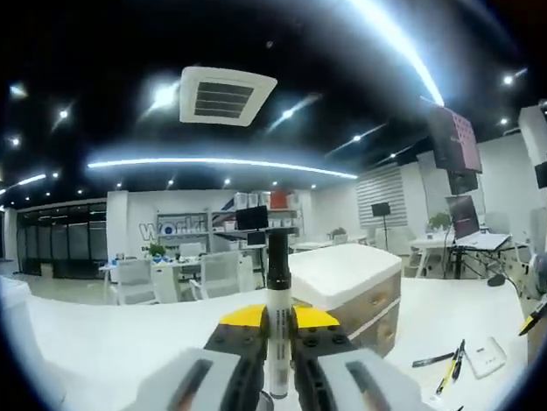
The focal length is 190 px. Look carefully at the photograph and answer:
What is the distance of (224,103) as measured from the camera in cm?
177.2

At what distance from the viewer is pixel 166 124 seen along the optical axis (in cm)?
224.2

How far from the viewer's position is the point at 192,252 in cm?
314.6

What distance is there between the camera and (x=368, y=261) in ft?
0.967

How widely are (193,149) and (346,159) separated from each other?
3.534 m

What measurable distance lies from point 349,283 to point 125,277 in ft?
7.196

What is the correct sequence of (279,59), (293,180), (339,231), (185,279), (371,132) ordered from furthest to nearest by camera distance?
(293,180) → (339,231) → (185,279) → (371,132) → (279,59)

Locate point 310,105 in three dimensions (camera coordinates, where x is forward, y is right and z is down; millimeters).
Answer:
(2359, 515, -1449)

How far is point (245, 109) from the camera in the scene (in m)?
1.929

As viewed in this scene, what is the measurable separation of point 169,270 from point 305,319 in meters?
2.570

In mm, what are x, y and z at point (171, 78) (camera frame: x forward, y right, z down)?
(1457, -1128, -1425)

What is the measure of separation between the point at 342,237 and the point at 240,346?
4.079m

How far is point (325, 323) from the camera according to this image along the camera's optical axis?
72 mm

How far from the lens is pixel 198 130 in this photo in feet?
8.586

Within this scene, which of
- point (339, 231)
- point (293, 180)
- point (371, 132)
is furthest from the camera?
point (293, 180)

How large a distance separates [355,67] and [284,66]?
84.5cm

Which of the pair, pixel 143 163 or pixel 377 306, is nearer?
pixel 377 306

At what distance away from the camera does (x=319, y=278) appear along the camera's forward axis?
234 millimetres

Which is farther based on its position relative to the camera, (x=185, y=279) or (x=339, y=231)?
(x=339, y=231)

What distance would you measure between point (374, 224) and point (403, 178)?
5.284 feet

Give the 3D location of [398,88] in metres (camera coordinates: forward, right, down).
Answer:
(1.766, 1.727, -1.688)

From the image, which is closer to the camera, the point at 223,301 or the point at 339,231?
the point at 223,301

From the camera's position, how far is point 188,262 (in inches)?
93.95
